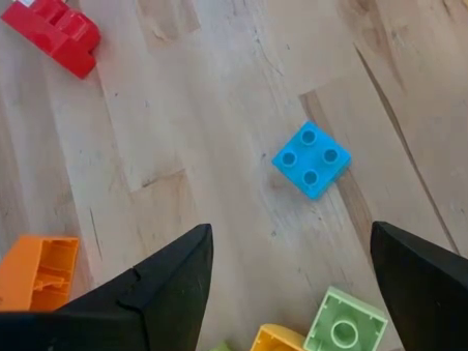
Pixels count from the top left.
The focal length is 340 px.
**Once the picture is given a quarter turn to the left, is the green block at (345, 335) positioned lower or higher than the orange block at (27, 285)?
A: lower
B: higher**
B: higher

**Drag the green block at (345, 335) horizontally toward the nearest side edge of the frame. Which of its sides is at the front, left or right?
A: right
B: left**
A: right

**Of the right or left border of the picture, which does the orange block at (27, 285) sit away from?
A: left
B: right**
B: right

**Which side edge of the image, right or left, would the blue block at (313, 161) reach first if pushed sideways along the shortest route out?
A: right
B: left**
A: right

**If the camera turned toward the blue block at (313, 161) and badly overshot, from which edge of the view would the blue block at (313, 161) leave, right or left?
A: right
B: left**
B: left

